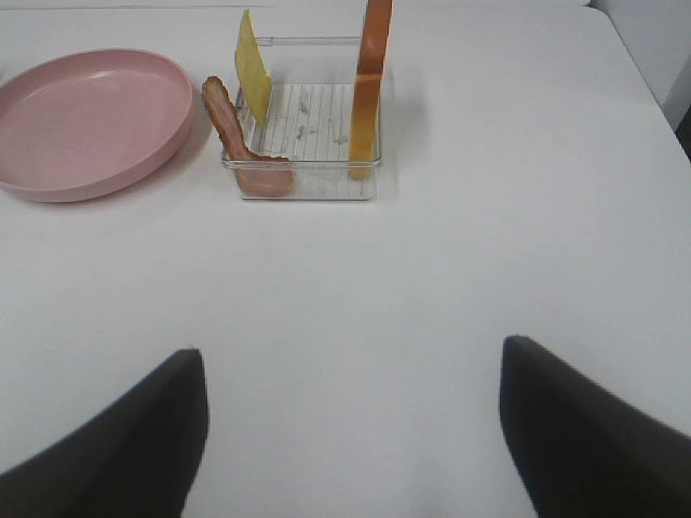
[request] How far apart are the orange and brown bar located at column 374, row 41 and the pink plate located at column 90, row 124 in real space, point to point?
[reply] Around 30.0 centimetres.
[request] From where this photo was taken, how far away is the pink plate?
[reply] Around 52.9 centimetres.
